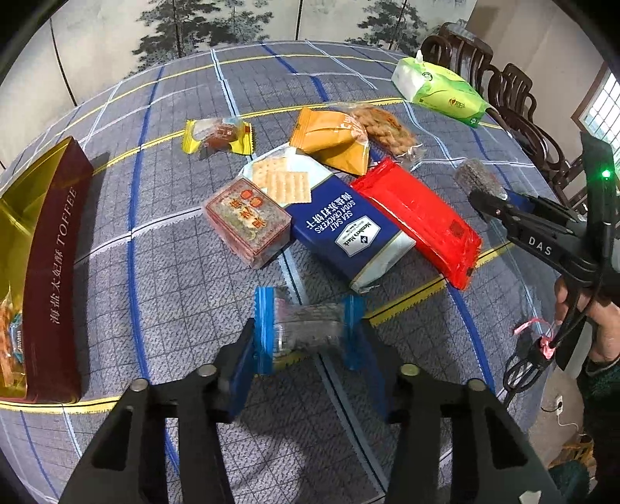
- In this picture, how far from the camera is the checked tablecloth at (174, 271)? Report lengths in m. No need to be exact. Just the number.
= 0.13
- Estimate the true distance between the point at (319, 233) and the checked tablecloth at (174, 271). Report lengths in m. No need to be exact. Just the number.
= 0.09
- what is distance of the point at (281, 75) to the camera
Report lengths in m. No need to be exact. Just the number.
= 0.25
- What's the as-the-crow-flies distance from the point at (124, 195) to the point at (408, 268)? Report lengths in m. No need to be exact. Just the number.
= 0.23
- What's the as-the-crow-flies distance from the point at (255, 173) to the point at (281, 75)? Report lengths in m. No need to be exact. Just the number.
= 0.22
- Which one is closer up, the point at (219, 398) or the point at (408, 241)?
= point at (219, 398)
- Camera distance of the point at (408, 268)? Report lengths in m. No need to be exact. Just the number.
= 0.15
- How far away does the point at (319, 233) sit from the point where this was shot? Report lengths in m. No need to be exact. Just the number.
= 0.14
